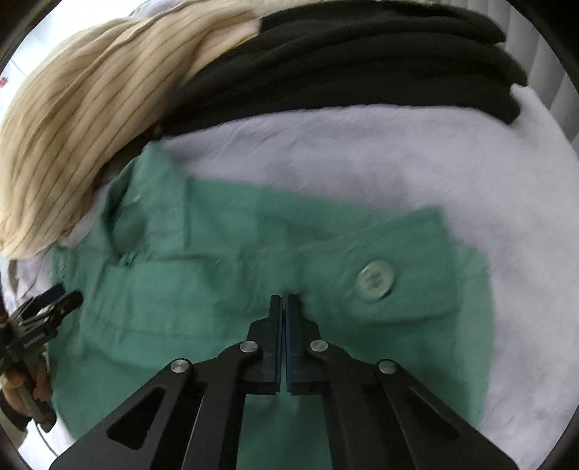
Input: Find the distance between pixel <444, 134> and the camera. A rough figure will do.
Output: about 126 millimetres
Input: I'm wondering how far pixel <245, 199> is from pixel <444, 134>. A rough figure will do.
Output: about 164 millimetres
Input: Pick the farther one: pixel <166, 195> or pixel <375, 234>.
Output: pixel <166, 195>
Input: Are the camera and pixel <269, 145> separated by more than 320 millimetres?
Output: no
